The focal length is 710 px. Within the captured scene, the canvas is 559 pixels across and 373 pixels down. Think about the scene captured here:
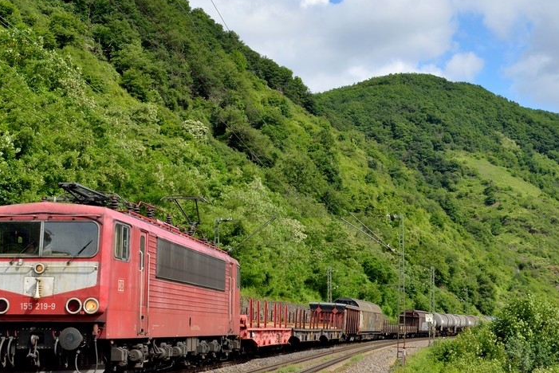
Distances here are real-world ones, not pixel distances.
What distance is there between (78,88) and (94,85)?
682 inches

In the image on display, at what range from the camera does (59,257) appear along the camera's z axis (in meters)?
14.4

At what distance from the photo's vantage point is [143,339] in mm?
17107

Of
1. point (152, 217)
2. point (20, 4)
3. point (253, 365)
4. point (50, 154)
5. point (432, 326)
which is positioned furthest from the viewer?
point (20, 4)

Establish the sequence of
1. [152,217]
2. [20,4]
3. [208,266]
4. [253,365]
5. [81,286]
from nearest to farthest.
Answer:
[81,286]
[152,217]
[208,266]
[253,365]
[20,4]

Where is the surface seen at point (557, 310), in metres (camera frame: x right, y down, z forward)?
(12.34, 5.52, 31.85)

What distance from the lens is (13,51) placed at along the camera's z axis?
1856 inches

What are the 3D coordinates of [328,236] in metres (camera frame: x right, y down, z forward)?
(5.15, 5.31, 75.50)

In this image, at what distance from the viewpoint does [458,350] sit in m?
30.7

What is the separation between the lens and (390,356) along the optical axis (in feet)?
120

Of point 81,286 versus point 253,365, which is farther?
point 253,365

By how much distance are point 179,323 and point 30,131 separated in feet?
47.5

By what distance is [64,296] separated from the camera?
46.4ft

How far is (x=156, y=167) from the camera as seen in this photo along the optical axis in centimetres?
4545

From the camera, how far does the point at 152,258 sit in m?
17.0

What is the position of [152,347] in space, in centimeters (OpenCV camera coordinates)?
(-322, 408, 1774)

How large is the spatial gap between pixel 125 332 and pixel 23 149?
55.4 feet

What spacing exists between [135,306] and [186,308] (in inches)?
158

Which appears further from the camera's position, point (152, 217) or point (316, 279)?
point (316, 279)

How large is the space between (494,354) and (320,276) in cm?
3472

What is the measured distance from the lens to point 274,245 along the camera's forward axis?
2141 inches

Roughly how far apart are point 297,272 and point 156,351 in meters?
41.3

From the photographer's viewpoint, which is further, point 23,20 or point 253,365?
point 23,20
